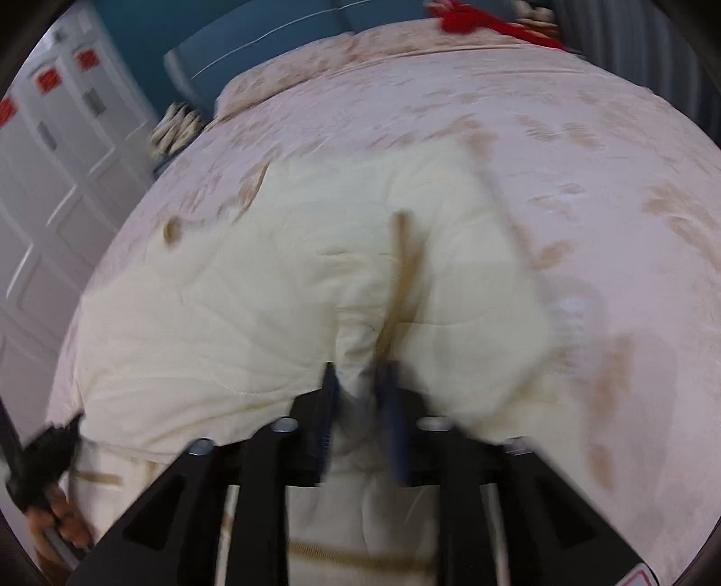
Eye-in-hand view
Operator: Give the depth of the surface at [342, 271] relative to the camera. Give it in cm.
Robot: 16.2 centimetres
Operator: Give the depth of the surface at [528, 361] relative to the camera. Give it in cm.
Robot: 10.3 centimetres
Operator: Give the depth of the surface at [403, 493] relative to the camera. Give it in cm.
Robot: 10.3 centimetres
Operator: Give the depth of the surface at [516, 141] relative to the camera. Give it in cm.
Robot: 23.1 centimetres
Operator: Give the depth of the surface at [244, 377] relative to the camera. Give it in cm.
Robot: 15.4 centimetres
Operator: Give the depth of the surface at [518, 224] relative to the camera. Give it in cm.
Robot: 17.2 centimetres
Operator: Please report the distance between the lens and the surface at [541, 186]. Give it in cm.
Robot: 18.5 centimetres
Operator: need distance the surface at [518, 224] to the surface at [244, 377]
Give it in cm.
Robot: 20.9 centimetres
